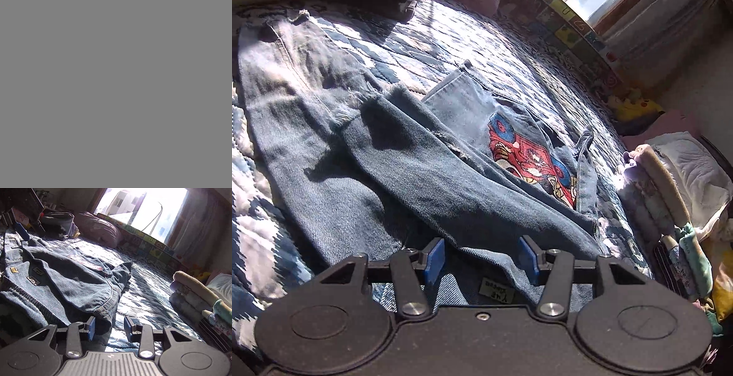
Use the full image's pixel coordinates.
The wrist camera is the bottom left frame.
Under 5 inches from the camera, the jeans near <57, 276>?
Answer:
no
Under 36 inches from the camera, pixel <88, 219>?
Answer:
no
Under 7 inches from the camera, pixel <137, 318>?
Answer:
no
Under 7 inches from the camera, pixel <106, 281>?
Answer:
no
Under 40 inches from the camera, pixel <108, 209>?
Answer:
no
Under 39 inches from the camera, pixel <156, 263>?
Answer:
no
